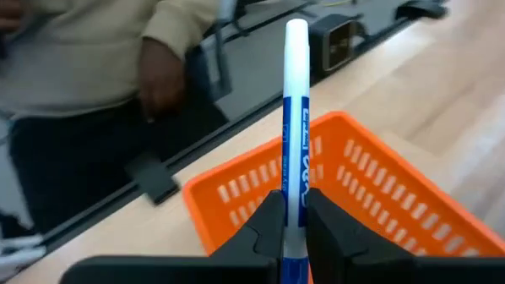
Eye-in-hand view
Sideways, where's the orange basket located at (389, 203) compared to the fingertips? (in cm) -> 6.7 right
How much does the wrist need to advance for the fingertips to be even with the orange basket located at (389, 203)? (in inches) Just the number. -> 2.0
